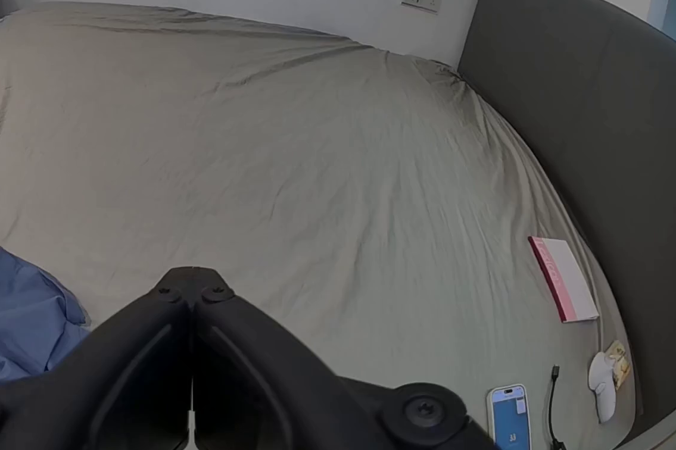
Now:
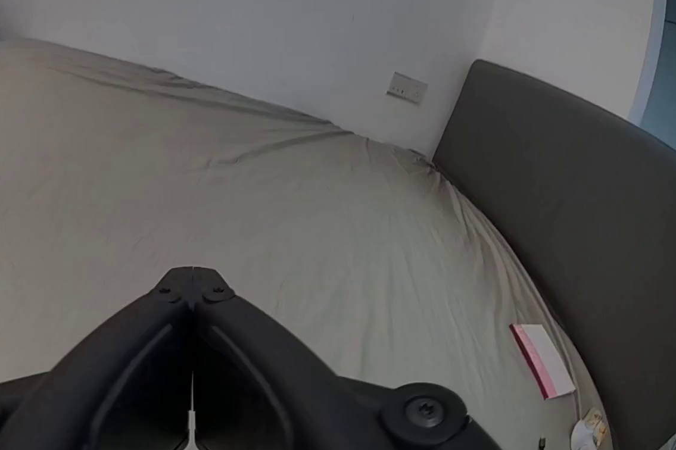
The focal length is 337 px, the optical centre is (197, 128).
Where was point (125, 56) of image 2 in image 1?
[138, 1]
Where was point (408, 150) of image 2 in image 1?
[431, 60]
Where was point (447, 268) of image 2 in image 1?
[462, 175]
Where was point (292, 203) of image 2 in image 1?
[298, 116]
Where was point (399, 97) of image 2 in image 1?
[415, 6]
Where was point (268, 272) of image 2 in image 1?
[268, 179]
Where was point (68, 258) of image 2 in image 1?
[84, 181]
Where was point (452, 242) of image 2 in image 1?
[471, 149]
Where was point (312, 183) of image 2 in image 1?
[321, 96]
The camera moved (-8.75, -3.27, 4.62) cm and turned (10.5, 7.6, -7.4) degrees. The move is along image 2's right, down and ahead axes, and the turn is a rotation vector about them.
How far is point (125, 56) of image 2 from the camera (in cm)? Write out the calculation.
In image 1: (138, 1)
Lens distortion: too large to triangulate
Depth by eye ~ 142.0 cm
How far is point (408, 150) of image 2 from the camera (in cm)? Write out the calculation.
In image 1: (431, 60)
Lens distortion: too large to triangulate
Depth by eye ~ 131.8 cm
